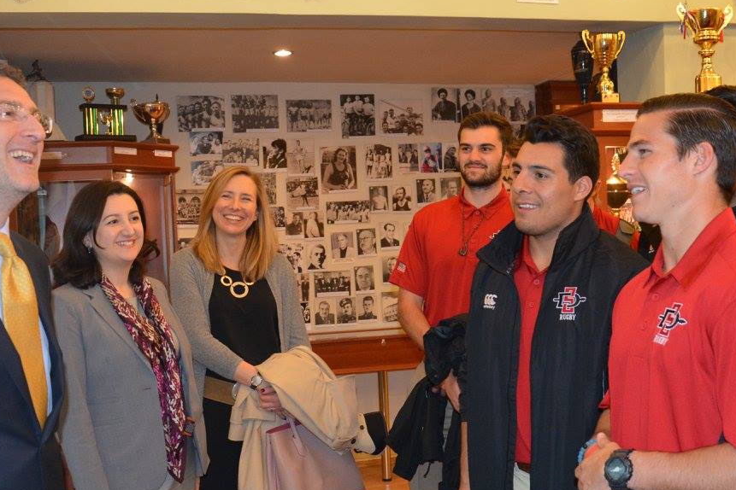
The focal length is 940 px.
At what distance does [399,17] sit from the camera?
5.22 m

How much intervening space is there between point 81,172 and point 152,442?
3.14m

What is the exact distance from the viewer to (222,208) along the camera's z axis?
3.40m

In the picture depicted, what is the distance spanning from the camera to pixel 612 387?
1.92 metres

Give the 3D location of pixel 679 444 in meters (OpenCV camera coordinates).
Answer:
(0.59, 0.38, 1.74)

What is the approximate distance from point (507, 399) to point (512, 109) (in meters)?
6.08

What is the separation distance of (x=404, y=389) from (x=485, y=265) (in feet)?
16.5

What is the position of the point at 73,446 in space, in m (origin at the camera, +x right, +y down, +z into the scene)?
(-0.78, 0.54, 2.54)

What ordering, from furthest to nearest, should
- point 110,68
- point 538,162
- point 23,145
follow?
point 110,68
point 538,162
point 23,145

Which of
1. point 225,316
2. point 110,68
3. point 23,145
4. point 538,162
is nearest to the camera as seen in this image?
point 23,145

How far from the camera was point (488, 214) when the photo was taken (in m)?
3.59

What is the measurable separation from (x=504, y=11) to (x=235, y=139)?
304 centimetres

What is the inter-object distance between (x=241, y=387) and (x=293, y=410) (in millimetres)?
210

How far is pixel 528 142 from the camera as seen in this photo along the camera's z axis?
2.65 m

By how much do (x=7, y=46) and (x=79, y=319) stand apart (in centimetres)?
377

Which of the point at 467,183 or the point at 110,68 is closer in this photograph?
the point at 467,183

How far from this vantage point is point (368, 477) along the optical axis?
648cm

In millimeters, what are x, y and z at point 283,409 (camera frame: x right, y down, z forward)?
(-283, 553, 3158)

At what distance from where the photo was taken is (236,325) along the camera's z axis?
3335 millimetres

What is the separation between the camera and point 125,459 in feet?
8.78

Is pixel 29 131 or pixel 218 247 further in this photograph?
pixel 218 247

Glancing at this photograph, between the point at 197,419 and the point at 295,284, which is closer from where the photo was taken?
the point at 197,419

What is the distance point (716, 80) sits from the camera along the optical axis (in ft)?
16.3
